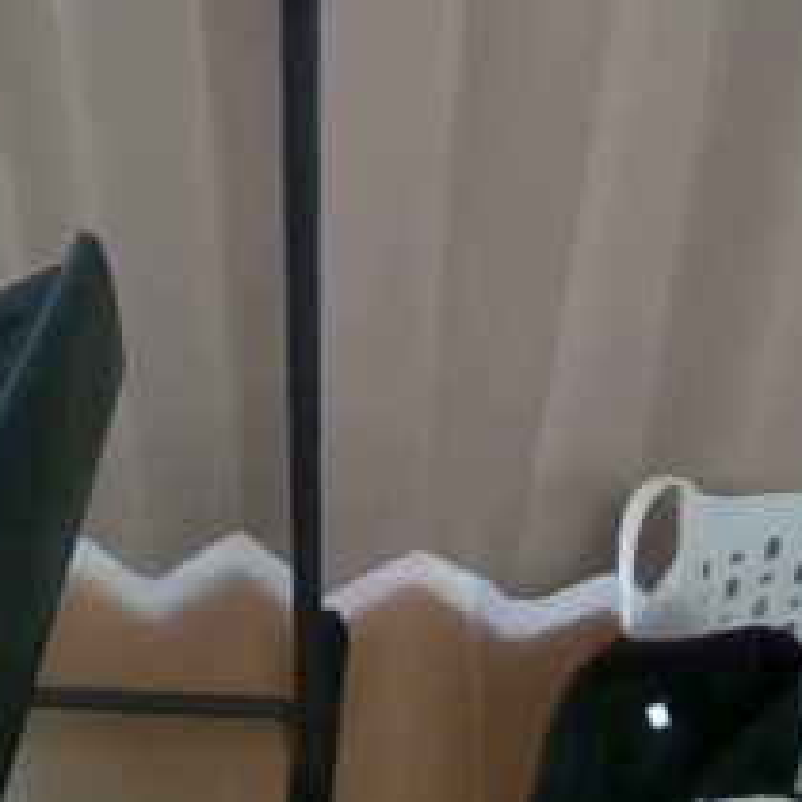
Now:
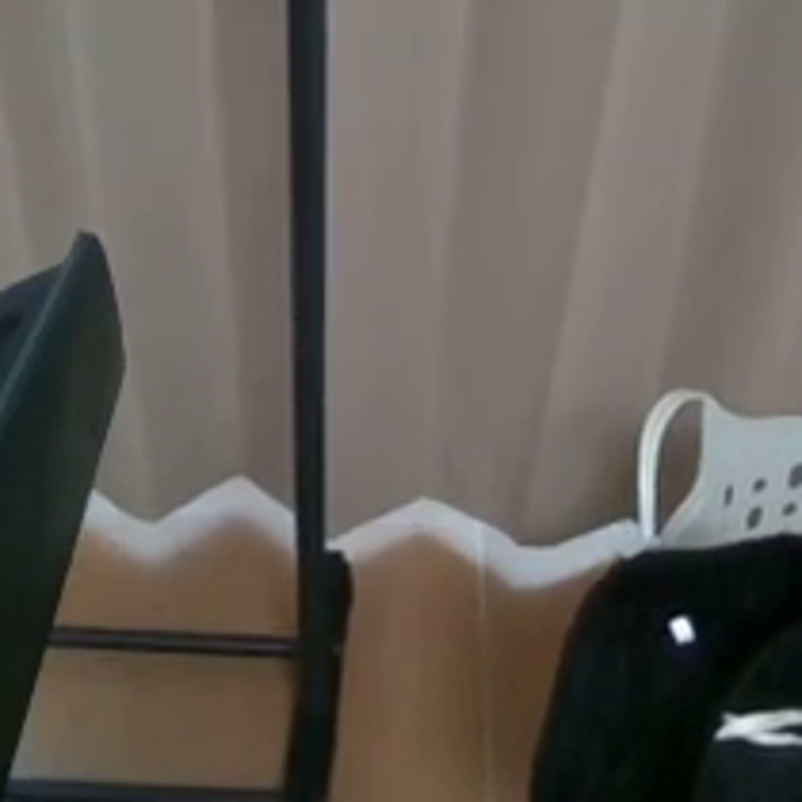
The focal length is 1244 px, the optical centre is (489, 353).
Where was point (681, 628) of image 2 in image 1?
[658, 714]
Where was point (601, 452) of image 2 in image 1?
[588, 511]
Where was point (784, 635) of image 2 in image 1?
[753, 727]
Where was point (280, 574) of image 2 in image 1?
[277, 632]
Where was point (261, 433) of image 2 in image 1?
[259, 485]
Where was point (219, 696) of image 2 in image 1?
[218, 758]
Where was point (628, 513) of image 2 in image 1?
[614, 568]
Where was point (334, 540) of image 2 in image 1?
[329, 596]
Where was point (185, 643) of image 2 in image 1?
[186, 702]
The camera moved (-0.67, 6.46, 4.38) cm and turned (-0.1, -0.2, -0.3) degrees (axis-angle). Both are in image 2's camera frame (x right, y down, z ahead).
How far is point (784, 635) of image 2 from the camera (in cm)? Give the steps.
In image 1: (753, 727)
Lens distortion: small
Corrected for the turn = (753, 727) rotated by (0.1, 0.2, 0.3) degrees = (755, 726)
Shift in y = 726 − 635 = 91 px
Pixels from centre = 726 − 353 = 373 px
Depth = (focal length × move down − pixels from centre × move ahead) ÷ shift = (1244 × 6.46 − 373 × 4.38) ÷ 91 = (8036.24 − 1633.74) ÷ 91 = 6402.5 ÷ 91 = 70.4 cm
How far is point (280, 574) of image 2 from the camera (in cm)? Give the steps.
In image 1: (277, 632)
Lens distortion: small
Corrected for the turn = (277, 632) rotated by (0.1, 0.2, 0.3) degrees = (280, 628)
Shift in y = 628 − 574 = 54 px
Pixels from centre = 628 − 353 = 275 px
Depth = (focal length × move down − pixels from centre × move ahead) ÷ shift = (1244 × 6.46 − 275 × 4.38) ÷ 54 = (8036.24 − 1204.5) ÷ 54 = 6831.74 ÷ 54 = 126.5 cm
